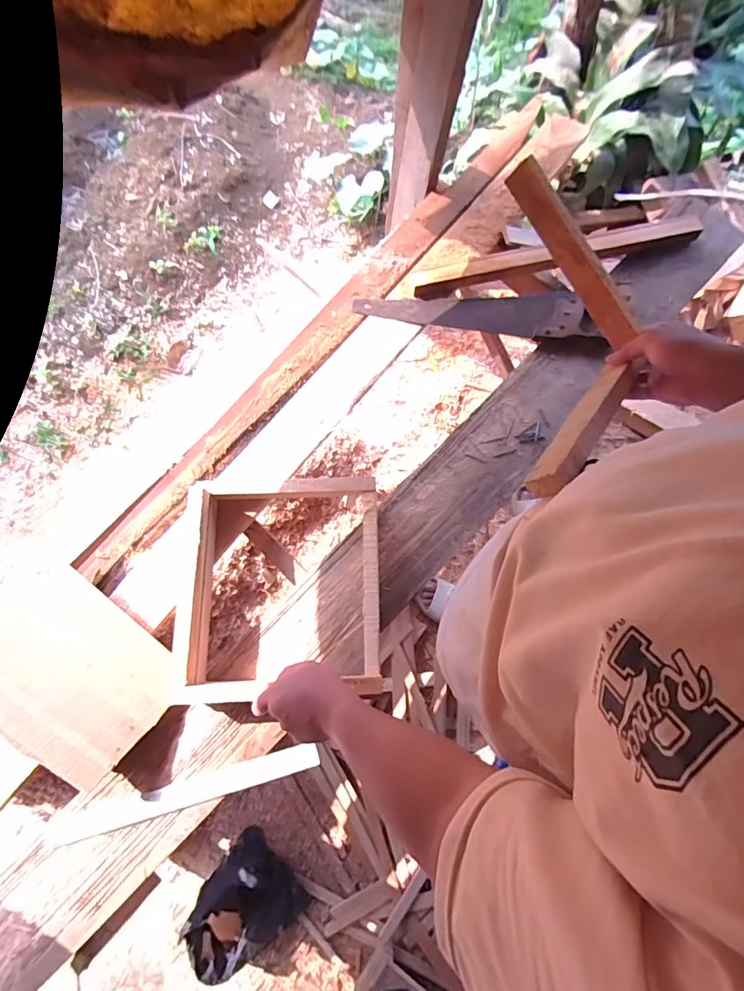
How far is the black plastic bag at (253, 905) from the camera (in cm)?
111.9
